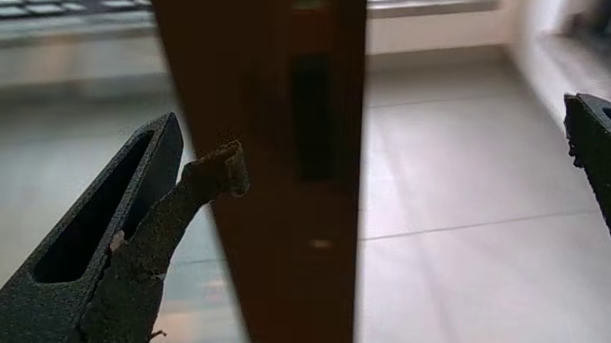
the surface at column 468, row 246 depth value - 4.9 ft
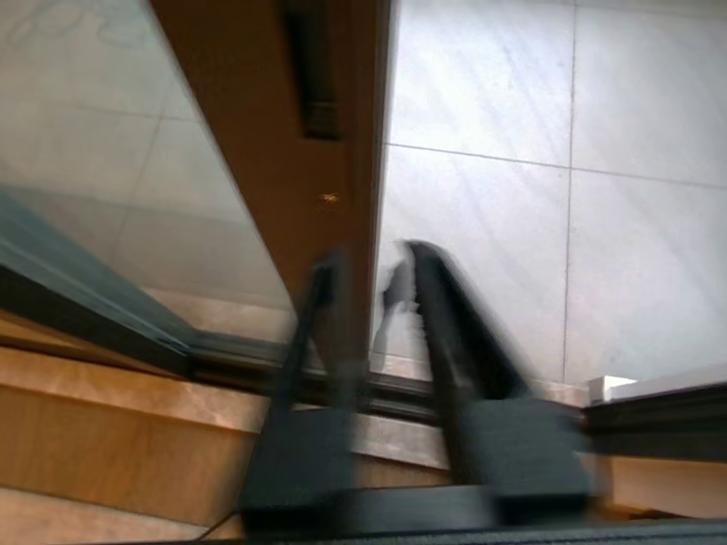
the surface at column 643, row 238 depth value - 4.5 ft
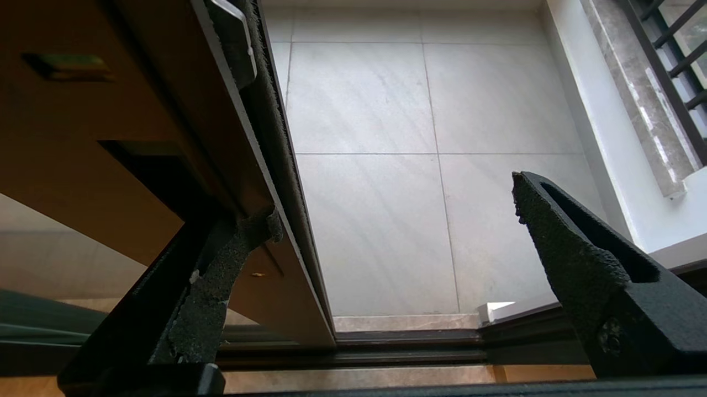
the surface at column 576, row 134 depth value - 4.9 ft
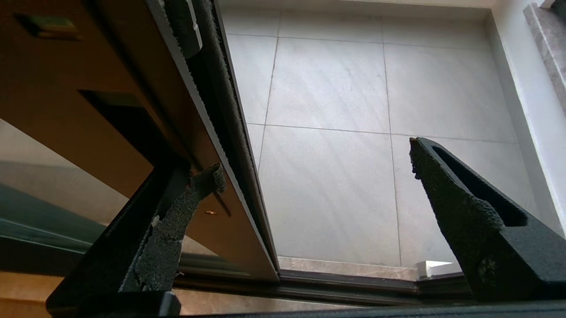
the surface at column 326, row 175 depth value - 4.2 ft
